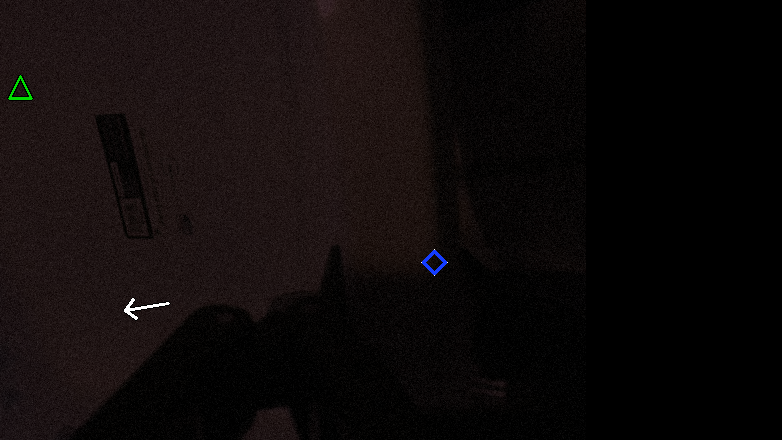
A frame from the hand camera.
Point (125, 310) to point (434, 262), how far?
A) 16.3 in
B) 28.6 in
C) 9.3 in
A
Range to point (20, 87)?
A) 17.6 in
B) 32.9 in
A
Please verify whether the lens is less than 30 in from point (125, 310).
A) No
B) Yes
B
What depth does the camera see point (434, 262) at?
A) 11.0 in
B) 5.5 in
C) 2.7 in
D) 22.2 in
B
